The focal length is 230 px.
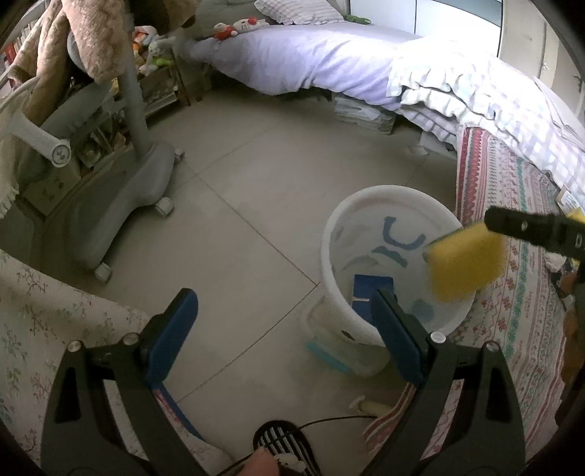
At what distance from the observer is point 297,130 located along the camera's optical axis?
2.848 ft

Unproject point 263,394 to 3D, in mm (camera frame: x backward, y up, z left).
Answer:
(-374, -339, 43)

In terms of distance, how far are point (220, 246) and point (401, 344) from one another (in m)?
0.557

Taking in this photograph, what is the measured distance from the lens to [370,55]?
0.462m

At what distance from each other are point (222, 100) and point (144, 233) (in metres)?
0.937

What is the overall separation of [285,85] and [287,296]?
0.774 metres

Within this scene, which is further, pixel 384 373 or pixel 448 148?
pixel 448 148

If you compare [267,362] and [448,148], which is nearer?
[267,362]

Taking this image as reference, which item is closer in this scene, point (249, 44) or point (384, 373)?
point (384, 373)

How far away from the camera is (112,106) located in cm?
46.6

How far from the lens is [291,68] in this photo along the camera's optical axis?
674 millimetres

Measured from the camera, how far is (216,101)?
1166mm

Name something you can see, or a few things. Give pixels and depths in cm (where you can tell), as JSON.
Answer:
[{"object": "sponge", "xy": [466, 262], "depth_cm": 13.2}, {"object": "white plastic bin", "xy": [340, 234]}, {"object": "blue snack packet", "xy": [369, 289]}]

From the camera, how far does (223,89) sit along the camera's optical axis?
1.284 metres

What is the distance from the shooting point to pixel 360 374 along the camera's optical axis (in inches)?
11.46

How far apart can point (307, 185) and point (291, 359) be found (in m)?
0.492

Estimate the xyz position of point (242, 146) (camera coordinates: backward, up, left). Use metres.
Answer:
(-0.838, 0.332, 0.162)

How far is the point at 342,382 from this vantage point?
0.372 metres
